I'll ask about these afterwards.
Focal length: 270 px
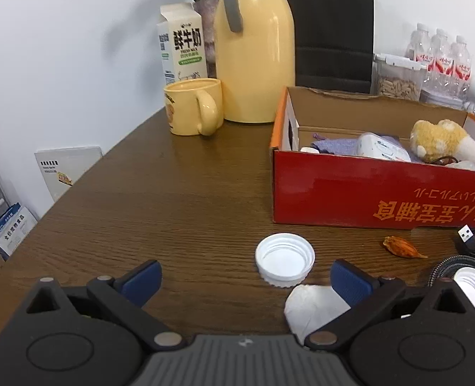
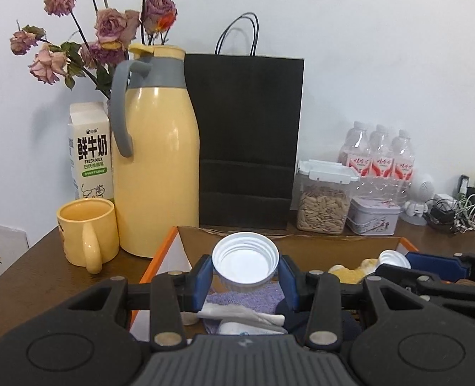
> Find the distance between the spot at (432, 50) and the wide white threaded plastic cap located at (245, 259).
74.7 cm or so.
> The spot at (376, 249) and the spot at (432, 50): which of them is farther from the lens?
The spot at (432, 50) is the farther one.
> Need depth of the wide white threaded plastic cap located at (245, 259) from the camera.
Around 15.1 cm.
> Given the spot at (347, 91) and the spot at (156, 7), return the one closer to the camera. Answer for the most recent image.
It's the spot at (156, 7).
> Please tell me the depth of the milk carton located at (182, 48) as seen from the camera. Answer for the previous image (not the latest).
Roughly 45.5 cm from the viewpoint.
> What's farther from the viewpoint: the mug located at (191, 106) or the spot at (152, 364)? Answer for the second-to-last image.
My answer is the mug located at (191, 106).
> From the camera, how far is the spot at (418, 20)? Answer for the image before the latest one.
Approximately 44.5 cm.
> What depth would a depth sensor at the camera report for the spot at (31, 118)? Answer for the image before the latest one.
About 82.6 cm.
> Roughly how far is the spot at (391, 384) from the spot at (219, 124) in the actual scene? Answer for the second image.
I'd say 47.5 cm.
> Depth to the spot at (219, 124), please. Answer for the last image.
The camera is 47.7 cm from the spot at (219, 124).
